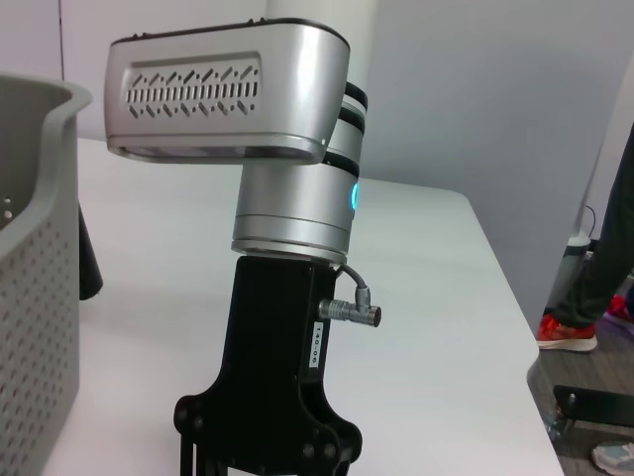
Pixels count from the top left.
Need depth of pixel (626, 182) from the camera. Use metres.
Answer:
Approx. 1.588 metres.
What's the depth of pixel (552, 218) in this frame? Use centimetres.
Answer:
Approx. 90.7 centimetres.
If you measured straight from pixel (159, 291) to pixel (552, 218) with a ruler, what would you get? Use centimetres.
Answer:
Approx. 63.3 centimetres.
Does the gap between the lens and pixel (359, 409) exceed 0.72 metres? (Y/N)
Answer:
N.
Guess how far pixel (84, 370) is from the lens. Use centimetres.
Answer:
Approx. 40.7 centimetres.
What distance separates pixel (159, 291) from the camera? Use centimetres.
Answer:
Approx. 51.0 centimetres.
